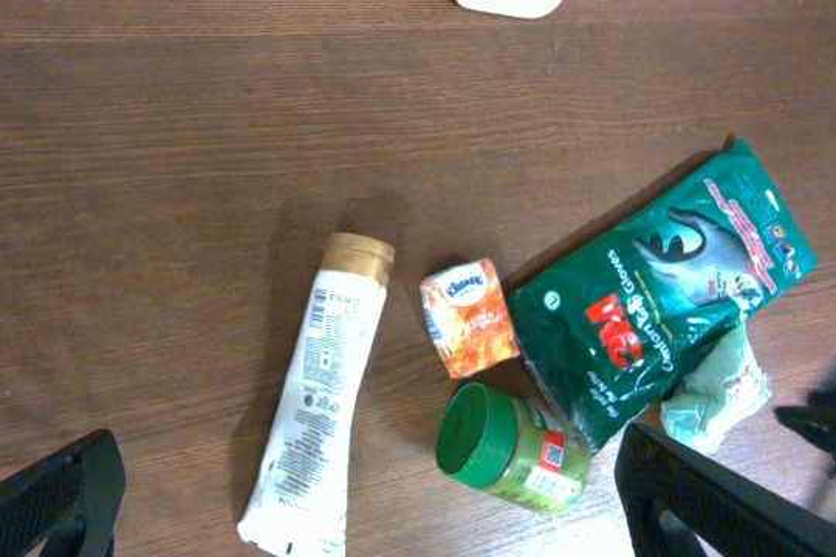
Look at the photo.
The orange packet must be brought in line with the gripper. Does it move left or right in the image?
Answer:
left
Determine whether the gripper lies to the right or left of the green ribbed cap at pixel (476, 440) in image coordinates.
Answer:
left
Please state how far the tan cap at pixel (356, 254) has to travel left/right, up/down and forward/back, in directions relative to the camera, to get to the orange packet at pixel (466, 311). Use inches.
Answer:
right: 3.0 inches, down: 1.5 inches, forward: 1.3 inches
